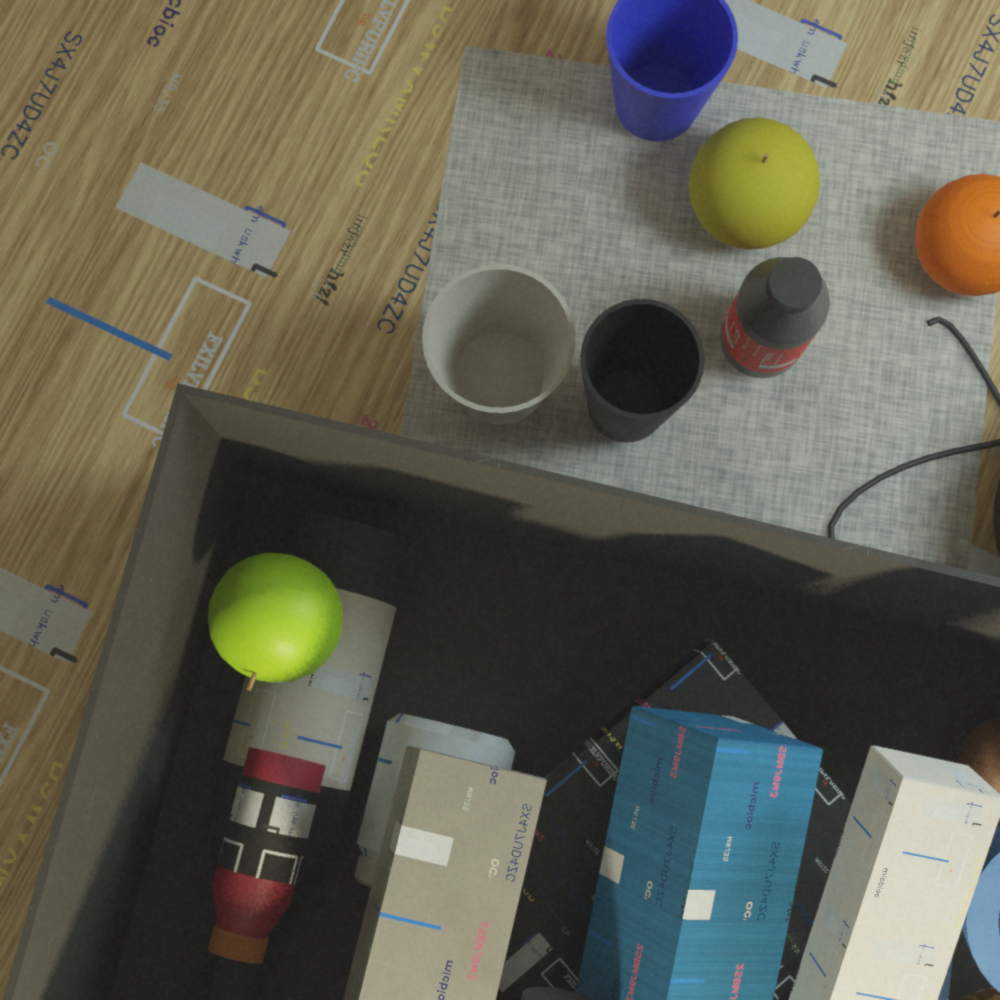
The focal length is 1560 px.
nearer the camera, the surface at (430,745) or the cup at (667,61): the surface at (430,745)
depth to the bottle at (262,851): 83.0 centimetres
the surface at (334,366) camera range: 100.0 centimetres
